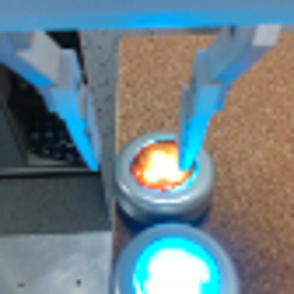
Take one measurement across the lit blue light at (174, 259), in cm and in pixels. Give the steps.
True size ≈ 5.7 cm
Edges: (120, 259), (229, 259)
Size in pixels = 229 - 120 = 109 px
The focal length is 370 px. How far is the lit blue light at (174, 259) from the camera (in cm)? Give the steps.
Depth = focal length * true size / size in pixels = 370 * 5.7 / 109 = 19.3 cm
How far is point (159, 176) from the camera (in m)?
0.23
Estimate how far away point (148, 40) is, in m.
0.39
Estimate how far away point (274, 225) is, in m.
0.25
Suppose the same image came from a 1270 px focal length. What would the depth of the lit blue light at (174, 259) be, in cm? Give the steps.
Depth = focal length * true size / size in pixels = 1270 * 5.7 / 109 = 66.4 cm
